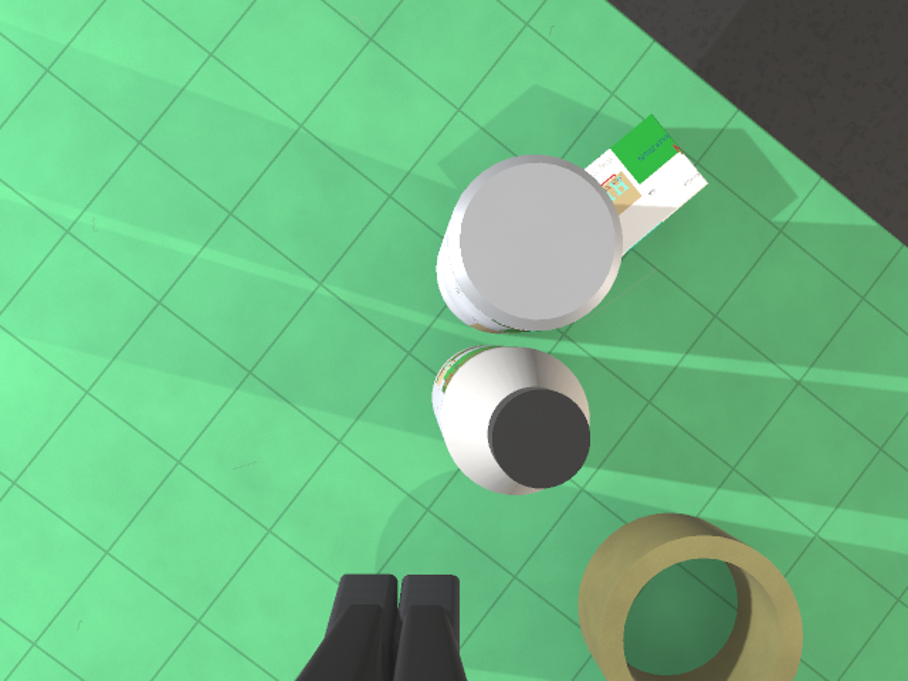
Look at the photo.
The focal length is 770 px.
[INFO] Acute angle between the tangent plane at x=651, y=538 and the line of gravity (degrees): 0 deg
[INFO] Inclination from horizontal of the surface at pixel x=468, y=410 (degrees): 67 deg
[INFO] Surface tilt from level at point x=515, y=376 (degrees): 67 deg
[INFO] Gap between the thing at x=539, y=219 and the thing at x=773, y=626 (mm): 117 mm
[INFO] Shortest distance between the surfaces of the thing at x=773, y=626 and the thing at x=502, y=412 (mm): 72 mm
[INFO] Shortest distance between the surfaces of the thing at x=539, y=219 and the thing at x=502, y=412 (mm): 6 mm
